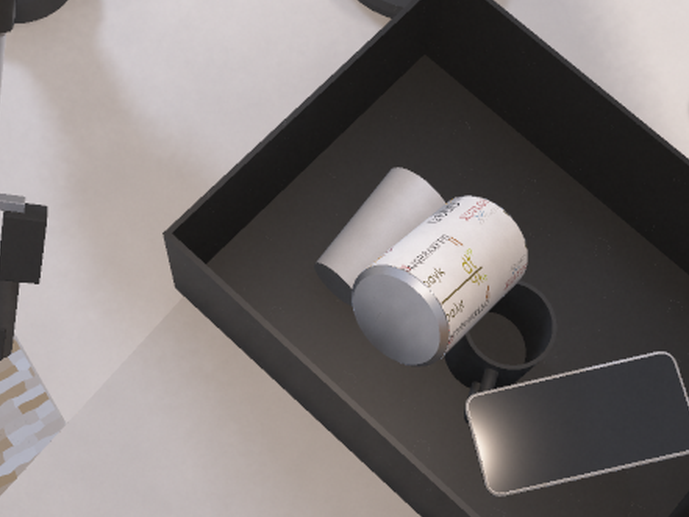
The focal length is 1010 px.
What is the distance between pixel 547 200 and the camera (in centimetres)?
84.3

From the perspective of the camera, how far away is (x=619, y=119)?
75.1cm

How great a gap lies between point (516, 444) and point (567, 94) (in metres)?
0.269

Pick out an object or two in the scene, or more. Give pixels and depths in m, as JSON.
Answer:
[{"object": "cup", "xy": [377, 228], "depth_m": 0.755}, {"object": "phone", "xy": [581, 424], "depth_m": 0.695}]

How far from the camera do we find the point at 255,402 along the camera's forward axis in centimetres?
76.7

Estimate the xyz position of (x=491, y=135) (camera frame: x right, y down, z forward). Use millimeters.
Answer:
(123, -103, 858)

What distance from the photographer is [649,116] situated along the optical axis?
881 mm

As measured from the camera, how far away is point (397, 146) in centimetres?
84.7

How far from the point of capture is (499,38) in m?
0.785

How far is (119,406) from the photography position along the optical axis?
75.6 cm

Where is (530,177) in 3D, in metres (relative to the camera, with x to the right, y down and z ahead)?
(0.154, -0.067, 0.848)

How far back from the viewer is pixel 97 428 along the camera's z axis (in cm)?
74.9
